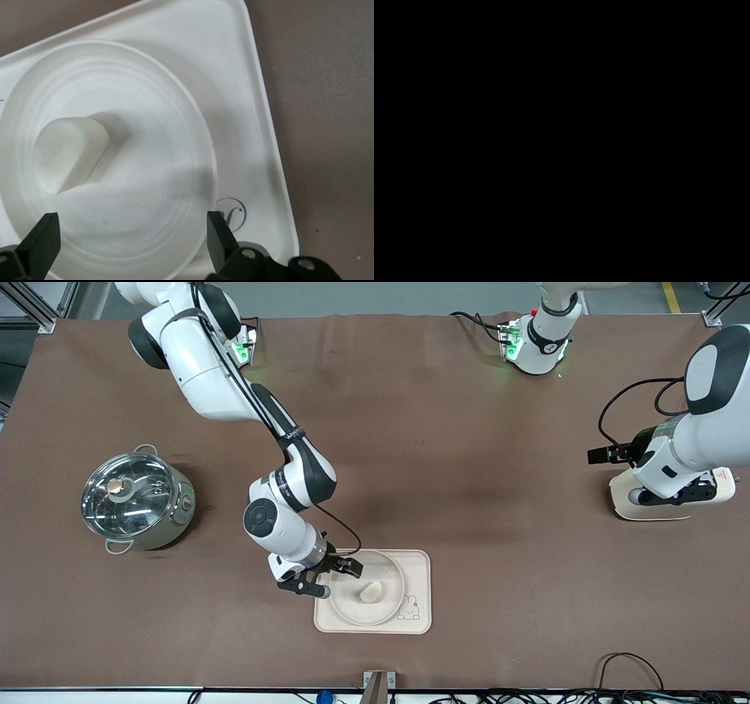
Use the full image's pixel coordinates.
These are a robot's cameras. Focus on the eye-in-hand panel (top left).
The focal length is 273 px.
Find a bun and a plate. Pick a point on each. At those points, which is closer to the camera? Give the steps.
Bun: pixel (71, 153), depth: about 19.4 cm
Plate: pixel (107, 161), depth: about 22.9 cm
Depths: 19.4 < 22.9
Answer: bun
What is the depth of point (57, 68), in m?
0.23
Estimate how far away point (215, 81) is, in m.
0.20
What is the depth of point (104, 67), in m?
0.22
